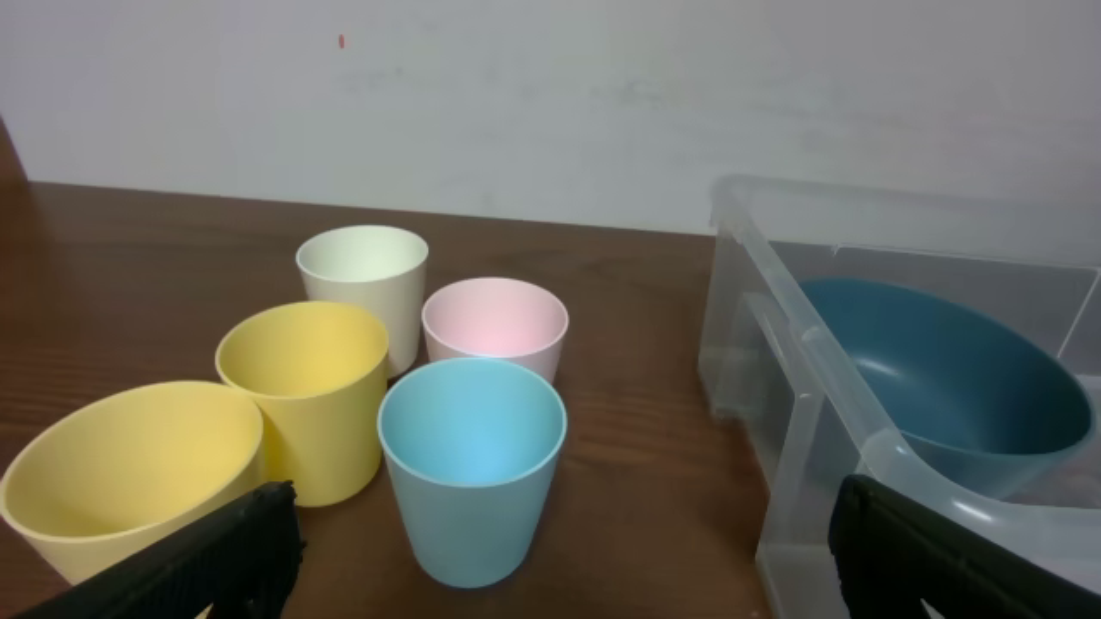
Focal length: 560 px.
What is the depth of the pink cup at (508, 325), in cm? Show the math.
Physical size ~ 8.5 cm
Endpoints: (424, 311), (563, 335)
Size in pixels = sqrt((563 - 424)**2 + (335 - 311)**2) = 141 px
Distance from the camera = focal length * physical size / size in pixels = 560 * 8.5 / 141 = 33.8 cm
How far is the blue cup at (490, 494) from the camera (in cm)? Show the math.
Physical size ~ 10.1 cm
Endpoints: (455, 359), (511, 572)
Size in pixels = sqrt((511 - 455)**2 + (572 - 359)**2) = 220 px
Distance from the camera = focal length * physical size / size in pixels = 560 * 10.1 / 220 = 25.7 cm
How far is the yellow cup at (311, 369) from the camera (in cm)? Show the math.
Physical size ~ 10.7 cm
Endpoints: (280, 306), (367, 482)
Size in pixels = sqrt((367 - 280)**2 + (482 - 306)**2) = 196 px
Distance from the camera = focal length * physical size / size in pixels = 560 * 10.7 / 196 = 30.6 cm
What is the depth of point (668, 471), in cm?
32.4
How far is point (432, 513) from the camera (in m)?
0.22
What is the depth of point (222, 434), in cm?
25.0
